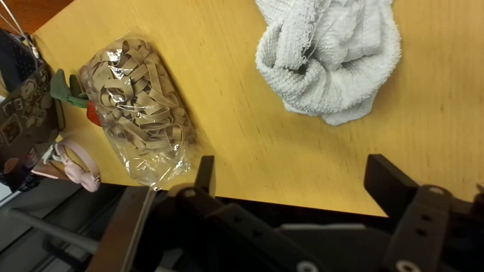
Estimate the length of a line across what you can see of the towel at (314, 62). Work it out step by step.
Real size ~ 13.6 cm
Opposite edges: (255, 62), (397, 62)
Size in pixels = 397 - 255 = 142 px
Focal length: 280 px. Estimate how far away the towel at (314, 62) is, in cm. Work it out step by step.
Depth = focal length * real size / size in pixels = 280 * 13.6 / 142 = 26.8 cm
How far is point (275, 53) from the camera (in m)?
0.264
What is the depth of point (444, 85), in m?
0.278
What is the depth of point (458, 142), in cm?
30.1
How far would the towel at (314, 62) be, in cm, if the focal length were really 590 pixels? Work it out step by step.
Depth = focal length * real size / size in pixels = 590 * 13.6 / 142 = 56.5 cm
